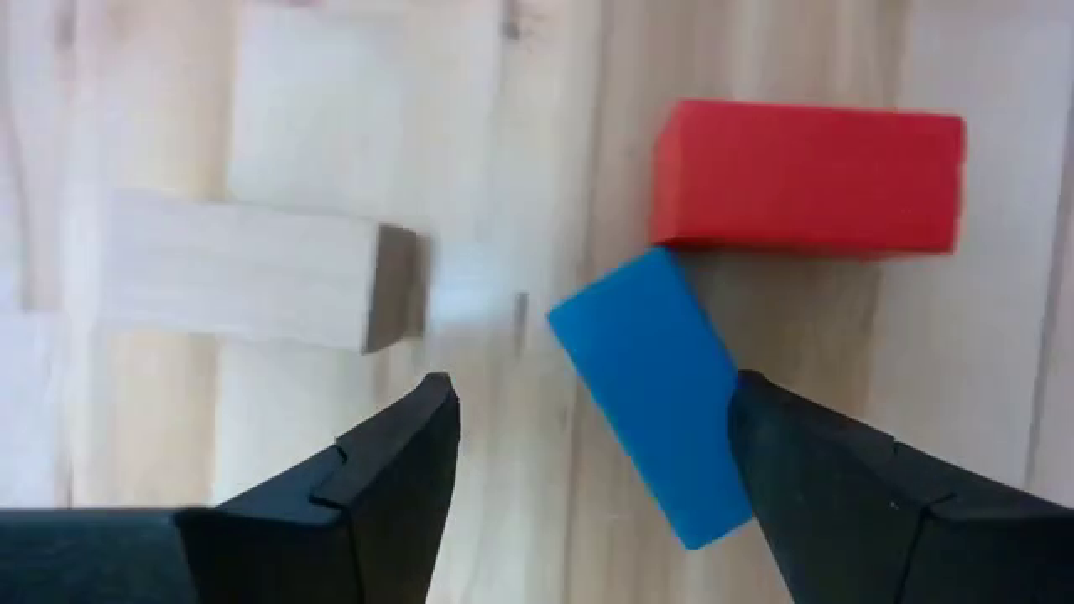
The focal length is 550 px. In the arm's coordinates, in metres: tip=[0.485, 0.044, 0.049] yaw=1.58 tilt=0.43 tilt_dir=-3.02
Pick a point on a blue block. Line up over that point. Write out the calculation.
Blue block: at (631, 328)
Spot straight below the gripper: (592, 401)
Offset right in the picture ≈ 0.008 m
Offset up in the picture ≈ 0.015 m
Picture right, in the arm's axes = (cos(yaw), sin(yaw)) = (cos(1.58), sin(1.58)) = (-0.009, 1.000)
Picture up, in the arm's axes = (-sin(yaw), cos(yaw)) = (-1.000, -0.009)
Move = offset right · picture right + offset up · picture up = 0.008 · (-0.009, 1.000) + 0.015 · (-1.000, -0.009) = (-0.015, 0.008) m
New position = tip + move = (0.485, 0.044) + (-0.015, 0.008) = (0.470, 0.052) m
Length of the move = √((-0.015)² + 0.008²) = 0.017 m
Lined up to begin with (within 0.02 m)? 0.017 < 0.02, so yes
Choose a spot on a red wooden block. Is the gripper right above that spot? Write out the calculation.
Red wooden block: at (808, 178)
Spot straight below the gripper: (592, 401)
Offset right in the picture ≈ 0.044 m
Offset up in the picture ≈ 0.046 m
Picture right, in the arm's axes = (cos(yaw), sin(yaw)) = (cos(1.58), sin(1.58)) = (-0.009, 1.000)
Picture up, in the arm's axes = (-sin(yaw), cos(yaw)) = (-1.000, -0.009)
Move = offset right · picture right + offset up · picture up = 0.044 · (-0.009, 1.000) + 0.046 · (-1.000, -0.009) = (-0.046, 0.044) m
New position = tip + move = (0.485, 0.044) + (-0.046, 0.044) = (0.439, 0.088) m
Length of the move = √((-0.046)² + 0.044²) = 0.064 m
Lined up (within 0.02 m)? 0.064 ≥ 0.02, so no
